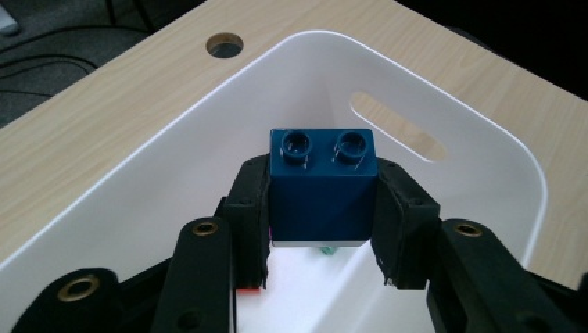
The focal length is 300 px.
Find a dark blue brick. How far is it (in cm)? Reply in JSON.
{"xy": [322, 188], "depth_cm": 9.1}
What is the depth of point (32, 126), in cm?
32.6
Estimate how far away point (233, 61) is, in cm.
39.1
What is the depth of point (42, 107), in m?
0.339
